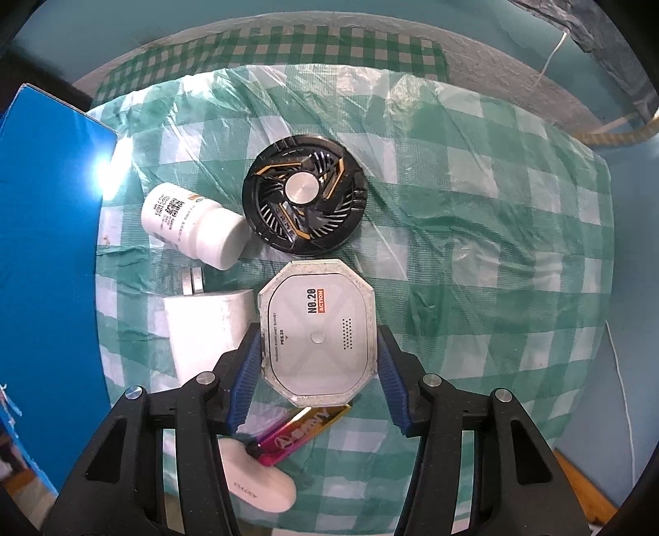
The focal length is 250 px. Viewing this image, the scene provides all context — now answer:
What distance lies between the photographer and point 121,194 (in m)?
0.143

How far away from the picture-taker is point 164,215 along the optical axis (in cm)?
10.9

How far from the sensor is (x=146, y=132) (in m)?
0.140

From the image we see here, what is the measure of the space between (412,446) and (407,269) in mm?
125

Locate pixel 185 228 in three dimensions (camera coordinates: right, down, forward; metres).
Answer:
(-0.065, -0.018, 0.109)

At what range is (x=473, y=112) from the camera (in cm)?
12.7

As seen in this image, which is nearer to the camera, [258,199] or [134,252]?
[258,199]

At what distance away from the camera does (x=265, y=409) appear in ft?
0.462

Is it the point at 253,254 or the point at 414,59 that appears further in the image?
the point at 414,59

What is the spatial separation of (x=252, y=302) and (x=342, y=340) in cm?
5.1

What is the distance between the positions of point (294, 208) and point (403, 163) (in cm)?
7.2

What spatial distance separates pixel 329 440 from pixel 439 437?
116 millimetres

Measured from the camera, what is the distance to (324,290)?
0.378ft

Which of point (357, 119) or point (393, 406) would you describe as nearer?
point (393, 406)

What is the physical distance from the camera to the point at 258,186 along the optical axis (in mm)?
112

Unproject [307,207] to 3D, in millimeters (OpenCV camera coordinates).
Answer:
(-5, -26, 109)

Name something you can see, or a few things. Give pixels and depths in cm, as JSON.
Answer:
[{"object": "small white oval case", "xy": [259, 473], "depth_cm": 12.2}, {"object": "white octagonal plastic case", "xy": [317, 334], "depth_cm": 11.2}, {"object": "pink-and-gold lighter", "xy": [302, 428], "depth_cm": 13.0}, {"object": "round black cooling fan", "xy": [304, 195], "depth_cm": 10.9}, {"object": "white pill bottle", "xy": [193, 226], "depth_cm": 11.0}, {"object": "white charger block", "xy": [208, 330], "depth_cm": 11.4}]

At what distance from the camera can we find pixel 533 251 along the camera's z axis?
0.128m
